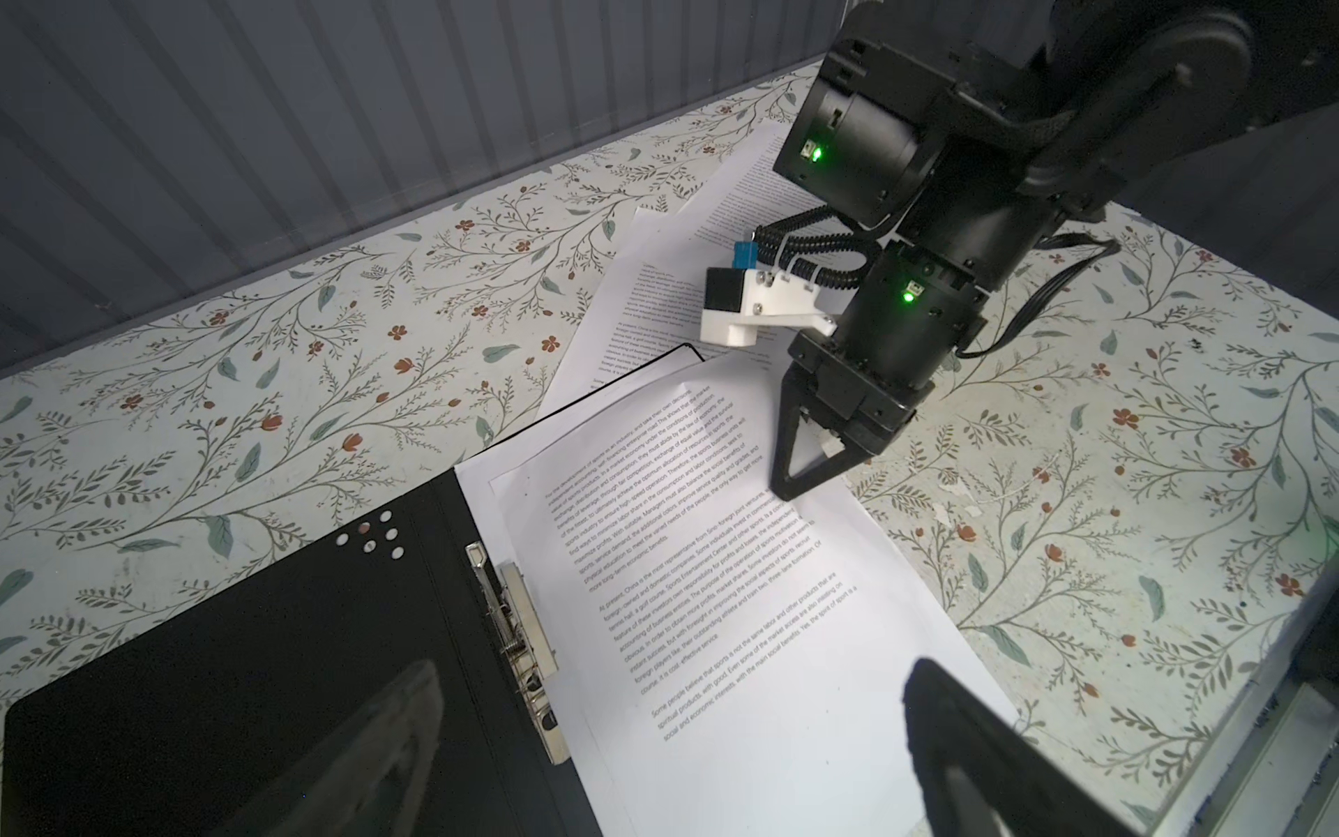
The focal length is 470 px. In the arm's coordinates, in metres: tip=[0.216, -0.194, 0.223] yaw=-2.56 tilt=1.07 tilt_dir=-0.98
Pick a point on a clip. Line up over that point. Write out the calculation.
Clip: pixel (522, 637)
Spot straight below the gripper: (676, 738)
Offset right in the image ~ -0.092 m
Offset up in the image ~ 0.049 m
Image right, in the arm's axes = (cos(yaw), sin(yaw)) = (cos(-2.56), sin(-2.56)) = (-0.836, -0.549)
Image up, in the arm's axes = (-sin(yaw), cos(yaw)) = (0.549, -0.836)
Move = offset right * image right + offset up * image up = -0.092 * (-0.836, -0.549) + 0.049 * (0.549, -0.836) = (0.104, 0.010) m
Goal = tip + move = (0.216, -0.194) + (0.104, 0.010) = (0.320, -0.184) m
Distance to move = sqrt(0.104**2 + 0.010**2) = 0.104 m
Already lined up (within 0.02 m)? 0.104 >= 0.02, so no
